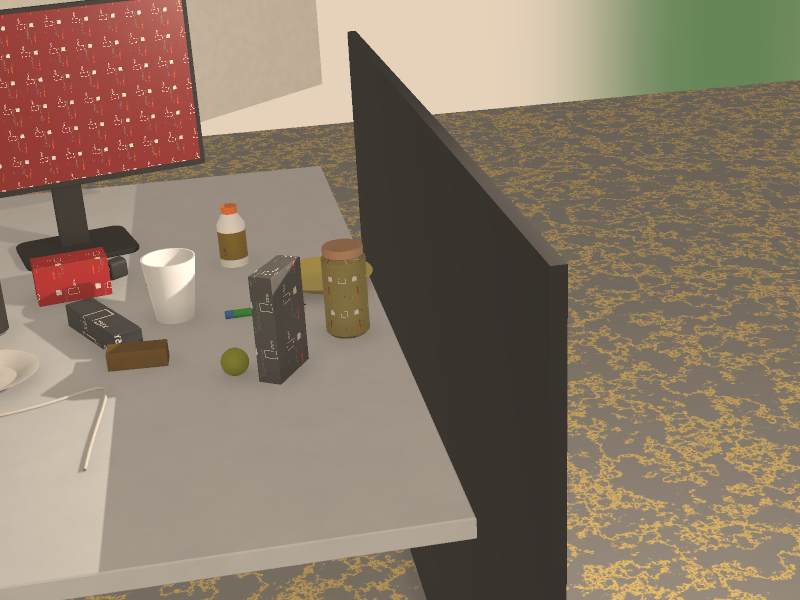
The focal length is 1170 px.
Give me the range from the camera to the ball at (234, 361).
around 1.74 m
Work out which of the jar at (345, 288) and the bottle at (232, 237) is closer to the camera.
the jar
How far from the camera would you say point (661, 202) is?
around 4.91 m
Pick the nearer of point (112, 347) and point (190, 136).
point (112, 347)
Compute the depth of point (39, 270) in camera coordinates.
around 2.04 m
